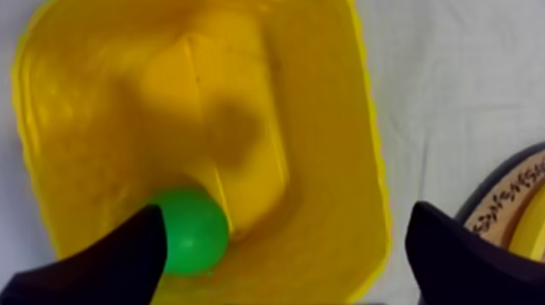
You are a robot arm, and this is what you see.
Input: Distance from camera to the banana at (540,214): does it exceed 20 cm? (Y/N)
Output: Y.
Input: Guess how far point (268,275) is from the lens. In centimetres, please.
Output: Maybe 24.7 cm.
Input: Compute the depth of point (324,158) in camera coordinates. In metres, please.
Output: Around 0.249 m.
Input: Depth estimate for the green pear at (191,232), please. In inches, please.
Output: Approximately 9.2 in.
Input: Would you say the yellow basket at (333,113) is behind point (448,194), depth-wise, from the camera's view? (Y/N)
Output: N.
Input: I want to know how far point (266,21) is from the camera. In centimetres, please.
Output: Roughly 25.8 cm from the viewpoint.
